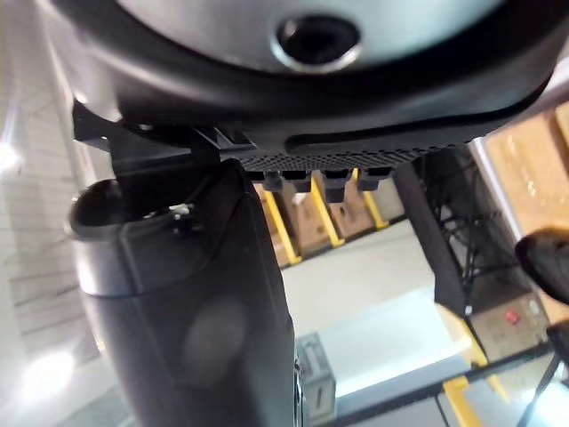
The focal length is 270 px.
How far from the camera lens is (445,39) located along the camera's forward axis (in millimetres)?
42

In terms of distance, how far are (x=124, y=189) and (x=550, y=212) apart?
0.615m

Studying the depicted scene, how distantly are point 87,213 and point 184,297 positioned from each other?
0.024 metres

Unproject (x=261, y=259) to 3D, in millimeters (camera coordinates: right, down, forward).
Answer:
(-7, 10, 66)

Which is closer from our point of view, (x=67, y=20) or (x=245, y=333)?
(x=67, y=20)

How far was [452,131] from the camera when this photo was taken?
2.37 inches

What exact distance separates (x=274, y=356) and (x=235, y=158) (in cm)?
5.2

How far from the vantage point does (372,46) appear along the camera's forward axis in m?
0.043

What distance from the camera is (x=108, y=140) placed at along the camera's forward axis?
55 mm

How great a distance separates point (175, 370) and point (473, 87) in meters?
0.079

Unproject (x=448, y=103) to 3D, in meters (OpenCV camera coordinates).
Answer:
(0.030, -0.022, 0.051)

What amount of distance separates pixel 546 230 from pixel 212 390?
63.0cm

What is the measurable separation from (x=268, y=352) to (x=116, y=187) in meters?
0.052

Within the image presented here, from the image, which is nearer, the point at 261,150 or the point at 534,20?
the point at 534,20

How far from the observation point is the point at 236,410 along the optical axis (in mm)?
61

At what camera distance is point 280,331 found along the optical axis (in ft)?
0.238

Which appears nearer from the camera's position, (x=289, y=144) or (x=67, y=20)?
(x=67, y=20)

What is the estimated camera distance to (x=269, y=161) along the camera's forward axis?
77mm

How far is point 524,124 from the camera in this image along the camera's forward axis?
0.437 metres

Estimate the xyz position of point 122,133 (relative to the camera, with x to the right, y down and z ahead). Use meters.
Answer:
(-0.034, -0.017, 0.054)

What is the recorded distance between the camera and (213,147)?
0.197 feet
